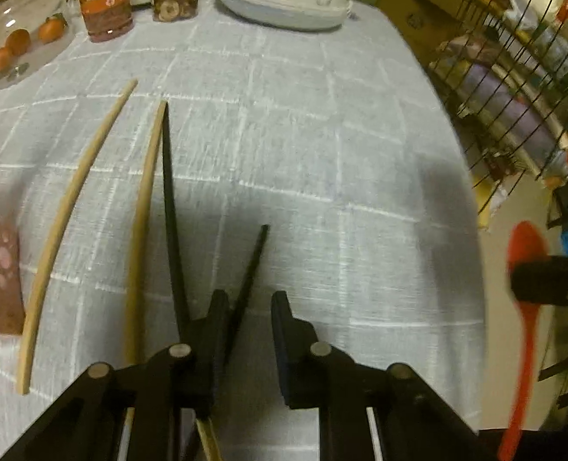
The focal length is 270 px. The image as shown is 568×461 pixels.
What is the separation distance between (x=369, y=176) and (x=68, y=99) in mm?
247

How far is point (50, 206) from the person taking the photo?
0.12 meters

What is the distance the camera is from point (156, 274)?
4.79 inches

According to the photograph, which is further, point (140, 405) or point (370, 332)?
point (370, 332)

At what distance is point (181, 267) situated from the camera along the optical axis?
0.13 meters

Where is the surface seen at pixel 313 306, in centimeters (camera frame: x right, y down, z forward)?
(1.6, 3.9, 13.5)

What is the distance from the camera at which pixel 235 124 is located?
0.17 m

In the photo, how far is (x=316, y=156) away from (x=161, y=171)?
99mm

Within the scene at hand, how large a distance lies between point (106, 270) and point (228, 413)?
9.6cm

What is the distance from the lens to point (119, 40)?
187mm

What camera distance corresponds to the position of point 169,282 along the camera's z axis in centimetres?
12.2

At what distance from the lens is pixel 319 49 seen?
0.23 m

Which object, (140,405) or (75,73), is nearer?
(140,405)

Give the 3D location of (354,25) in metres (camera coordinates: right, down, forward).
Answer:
(0.112, -0.288, 0.286)

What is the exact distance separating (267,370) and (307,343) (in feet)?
0.16

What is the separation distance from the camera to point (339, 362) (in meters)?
0.07

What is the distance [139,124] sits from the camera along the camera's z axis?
15.2cm

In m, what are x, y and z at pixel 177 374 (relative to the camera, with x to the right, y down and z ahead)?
(-0.030, 0.042, 0.065)

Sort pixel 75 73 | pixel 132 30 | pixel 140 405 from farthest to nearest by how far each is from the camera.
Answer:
pixel 132 30, pixel 75 73, pixel 140 405

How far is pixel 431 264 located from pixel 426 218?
0.04m

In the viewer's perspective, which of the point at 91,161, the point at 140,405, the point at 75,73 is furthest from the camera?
the point at 75,73

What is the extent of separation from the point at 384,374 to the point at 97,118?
221 millimetres
